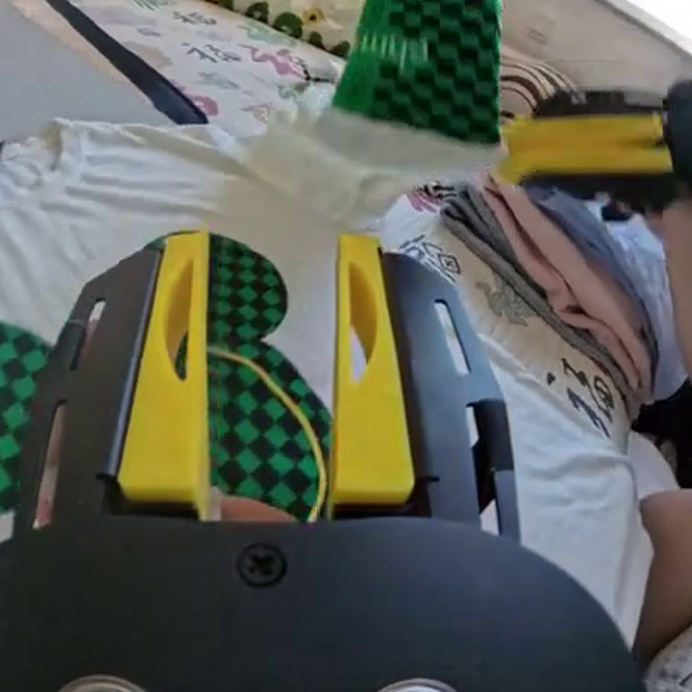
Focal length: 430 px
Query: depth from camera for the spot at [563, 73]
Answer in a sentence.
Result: It's about 144.5 centimeters away.
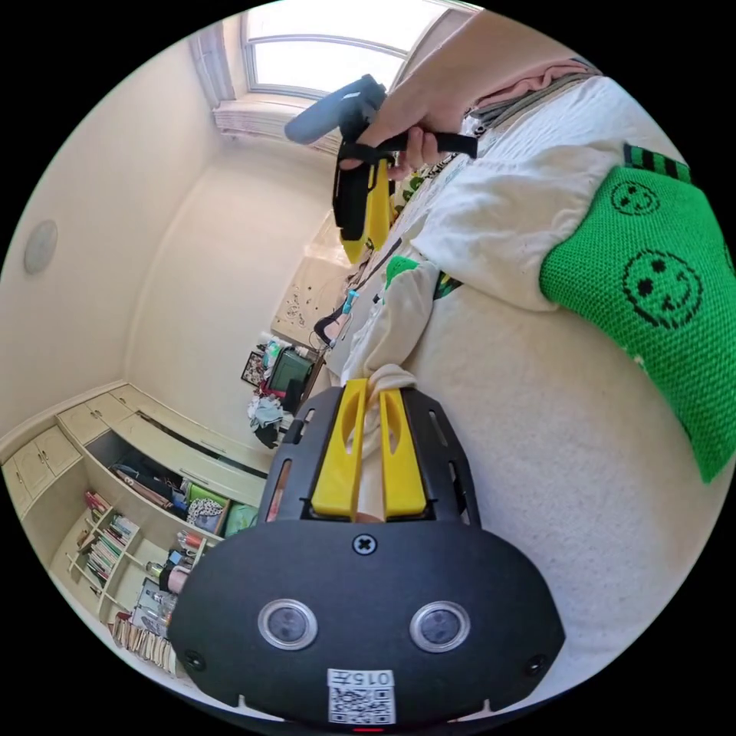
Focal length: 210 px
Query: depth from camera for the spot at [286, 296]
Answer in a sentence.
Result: It's about 223.1 centimeters away.
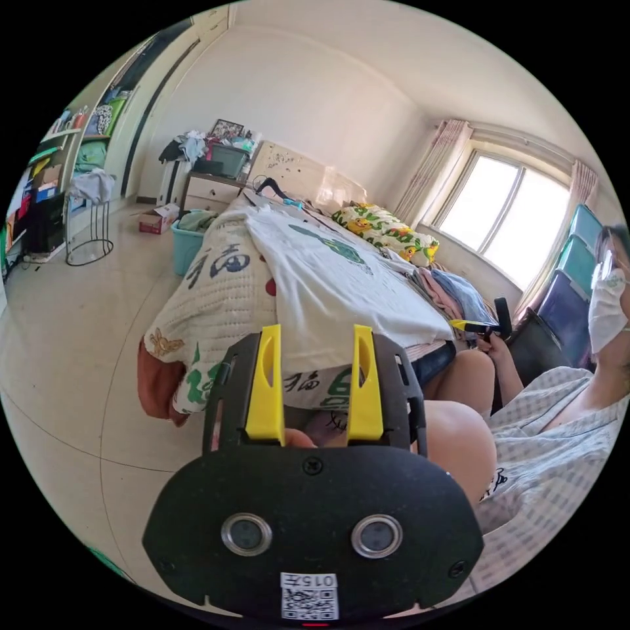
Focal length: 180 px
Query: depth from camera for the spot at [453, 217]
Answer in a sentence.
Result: It's about 198.8 centimeters away.
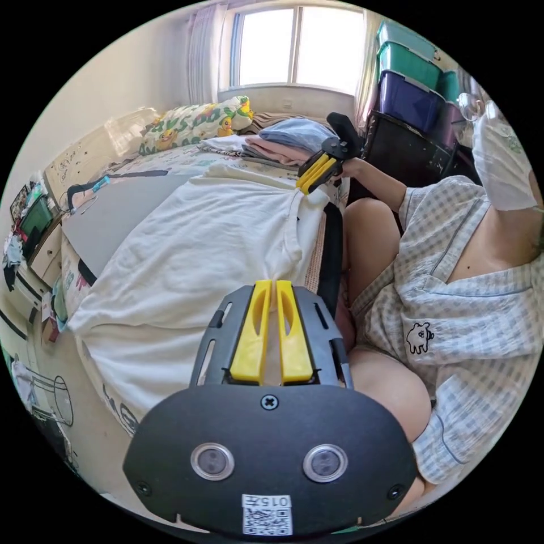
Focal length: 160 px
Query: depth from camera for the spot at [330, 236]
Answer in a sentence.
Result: It's about 35.2 centimeters away.
